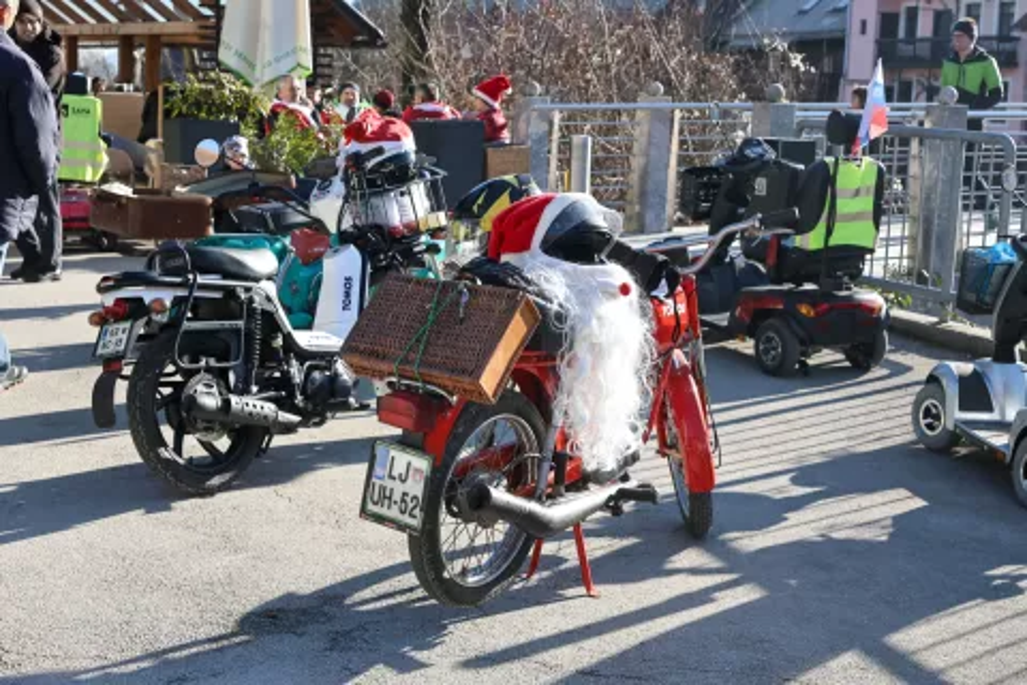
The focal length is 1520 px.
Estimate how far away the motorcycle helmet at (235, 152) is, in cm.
1018.8
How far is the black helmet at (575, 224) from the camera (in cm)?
519.9
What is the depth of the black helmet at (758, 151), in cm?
997.7
